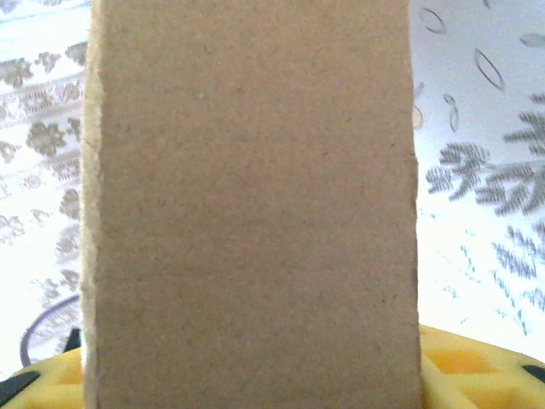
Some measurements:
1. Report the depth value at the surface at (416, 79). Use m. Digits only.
0.12
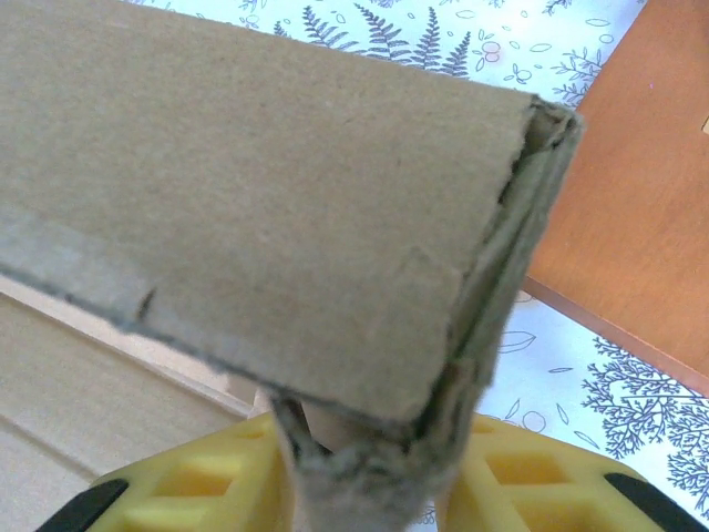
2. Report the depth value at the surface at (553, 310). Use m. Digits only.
0.18
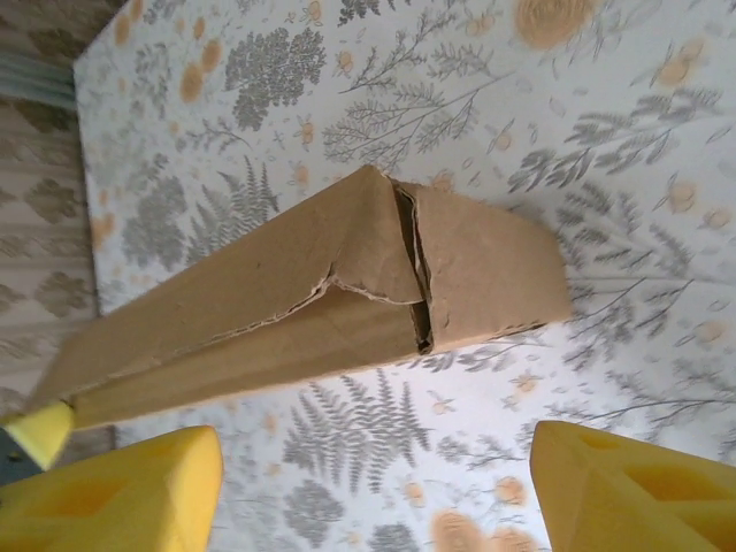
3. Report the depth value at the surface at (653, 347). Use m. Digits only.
0.23
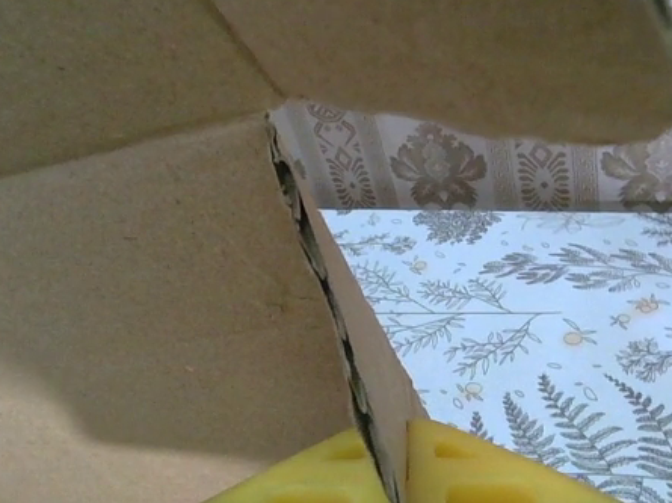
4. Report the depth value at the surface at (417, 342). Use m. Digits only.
0.32
